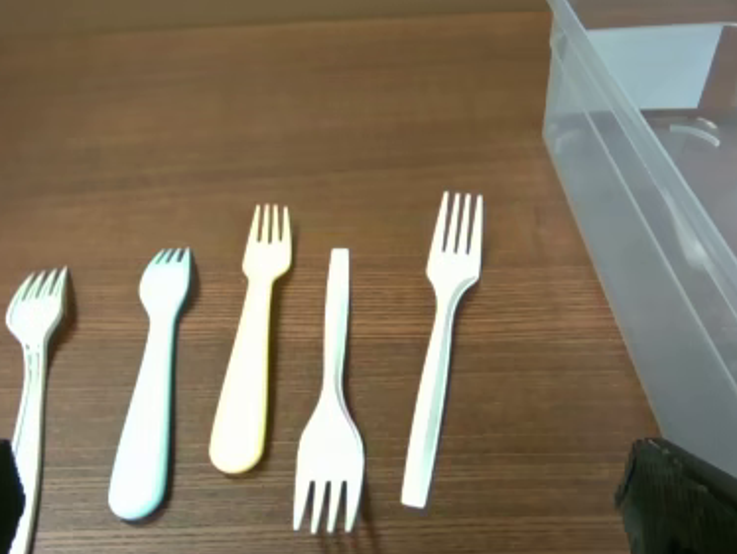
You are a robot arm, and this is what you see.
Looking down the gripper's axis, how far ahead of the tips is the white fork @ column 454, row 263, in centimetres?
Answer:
23 centimetres
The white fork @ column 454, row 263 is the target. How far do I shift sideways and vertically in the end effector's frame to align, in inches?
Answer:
Right 3 inches, down 3 inches
